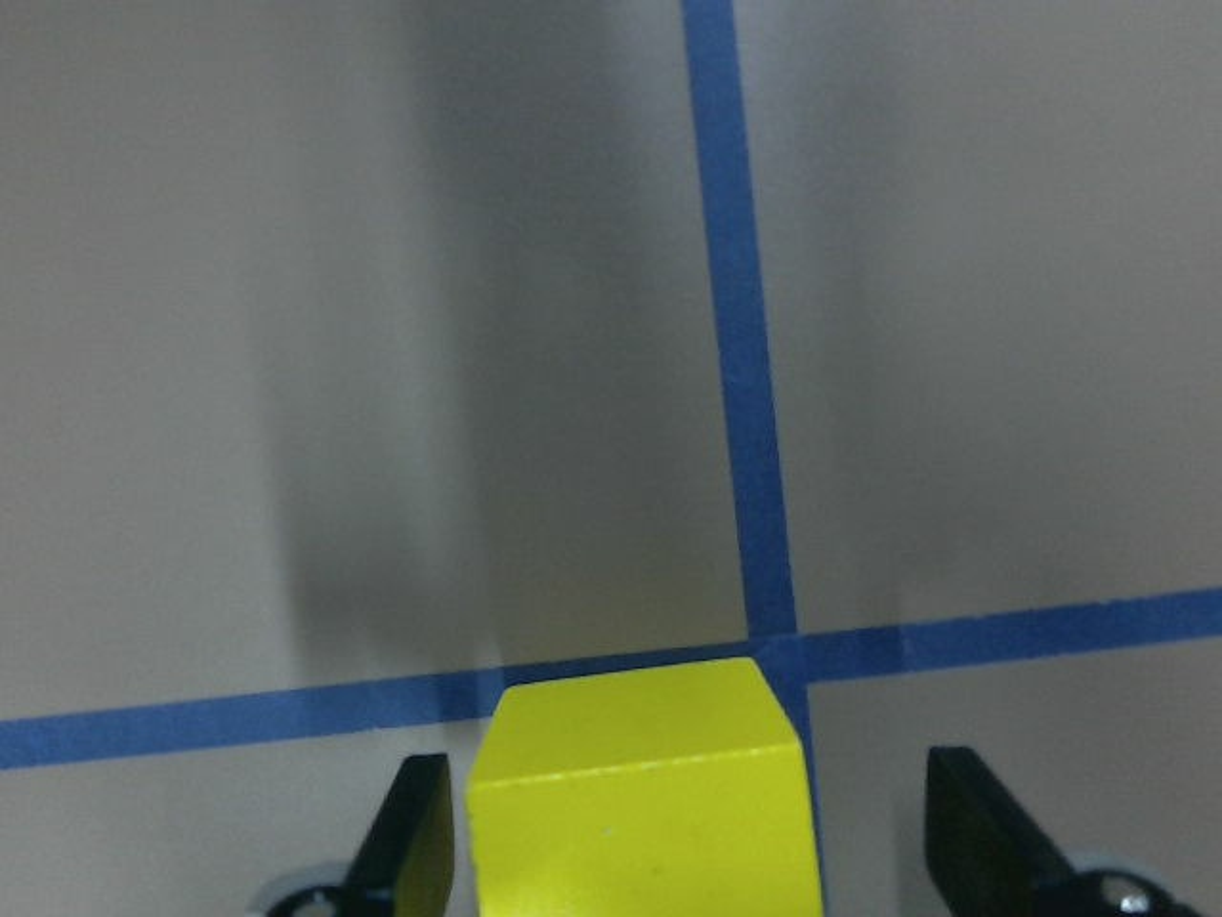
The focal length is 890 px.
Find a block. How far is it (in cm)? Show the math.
Position in the image: (638, 791)
Edge pixels: (468, 815), (809, 784)
Apparent size = sqrt((809 - 468)**2 + (815 - 784)**2) = 342 px
Physical size ~ 4.9 cm
Depth = focal length * physical size / apparent size = 890 * 4.9 / 342 = 12.8 cm
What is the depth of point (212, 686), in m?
0.177
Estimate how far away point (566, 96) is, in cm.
17.2
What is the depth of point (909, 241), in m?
0.173
